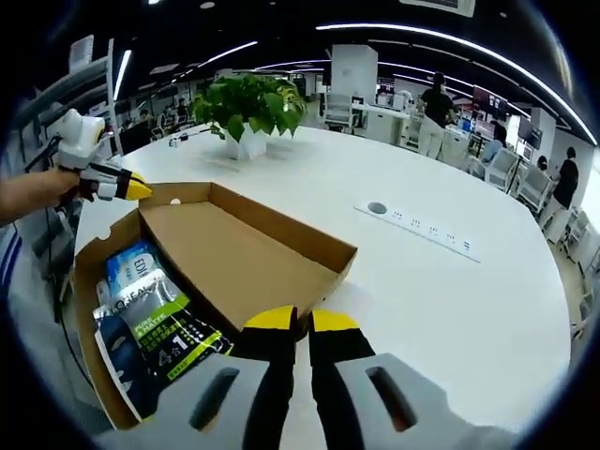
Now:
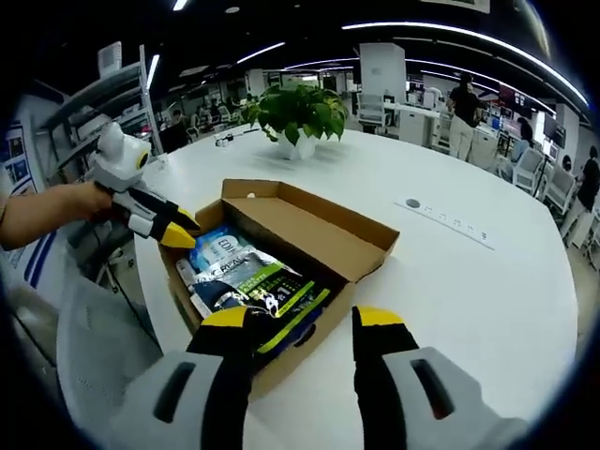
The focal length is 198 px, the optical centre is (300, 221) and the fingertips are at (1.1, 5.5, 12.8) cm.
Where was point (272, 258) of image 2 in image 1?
[178, 290]
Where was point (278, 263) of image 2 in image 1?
[182, 301]
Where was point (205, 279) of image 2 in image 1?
[107, 313]
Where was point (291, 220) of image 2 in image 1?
[218, 234]
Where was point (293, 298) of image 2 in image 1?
[191, 355]
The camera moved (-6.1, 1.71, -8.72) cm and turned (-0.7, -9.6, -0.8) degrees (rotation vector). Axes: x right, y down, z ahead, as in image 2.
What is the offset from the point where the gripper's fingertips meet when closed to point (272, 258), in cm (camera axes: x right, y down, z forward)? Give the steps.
In image 1: (178, 290)
Lens distortion: too large to triangulate
Depth ≈ 28.3 cm
Right of the camera = (x - centre x) · depth / focal length = (272 - 300) · 28.3 / 198 = -4.0 cm
Down from the camera = (y - centre y) · depth / focal length = (258 - 221) · 28.3 / 198 = 5.3 cm
Offset = (right, down, depth) - fingertips = (-4.0, 5.3, 28.3) - (1.1, 5.5, 12.8) = (-5.1, -0.2, 15.5) cm
Between the fingers? no
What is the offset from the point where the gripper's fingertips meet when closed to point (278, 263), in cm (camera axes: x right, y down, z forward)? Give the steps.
In image 1: (182, 301)
Lens distortion: too large to triangulate
Depth ≈ 27.0 cm
Right of the camera ≈ -3.0 cm
Down from the camera ≈ 5.9 cm
Offset = (right, down, depth) - fingertips = (-3.0, 5.9, 27.0) - (1.1, 5.5, 12.8) = (-4.1, 0.4, 14.2) cm
Between the fingers? no
